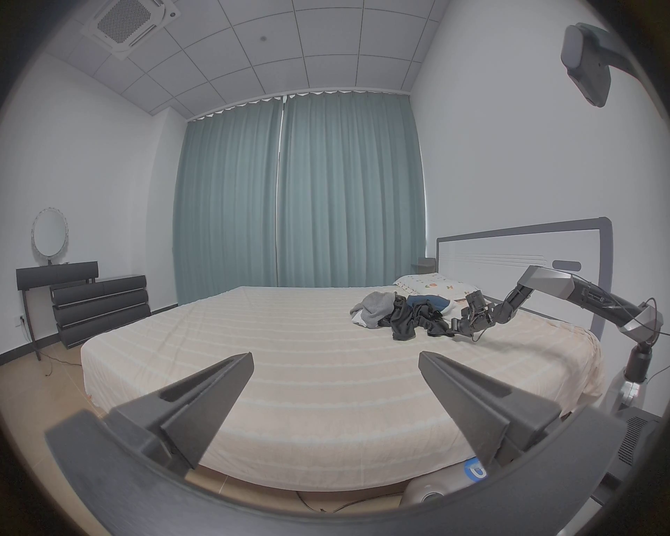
[request] Estimate how far the spot at (321, 138) lies from the spot at (230, 269) in the physical scene. Use feet. Round it.
[reply] 6
[request] From the camera, how far is the spot at (174, 312)? Use feet. Round it.
[reply] 3
[request] The spot at (321, 138): less than 10 feet from camera? True or false?
[reply] True
[request] I'm wondering how far the spot at (292, 278) is from the spot at (195, 357). Use feet. Round it.
[reply] 5
[request] Say which is more distant from the camera: the spot at (195, 357) or the spot at (292, 278).
[reply] spot at (292, 278)
